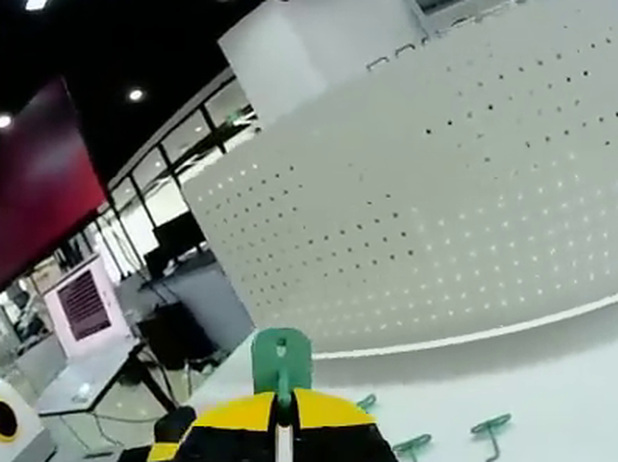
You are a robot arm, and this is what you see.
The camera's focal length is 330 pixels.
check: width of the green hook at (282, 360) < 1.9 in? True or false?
True

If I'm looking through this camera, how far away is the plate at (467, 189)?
32.5 cm

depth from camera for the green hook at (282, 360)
13.1 cm

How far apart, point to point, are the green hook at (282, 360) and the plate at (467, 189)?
30.3 cm

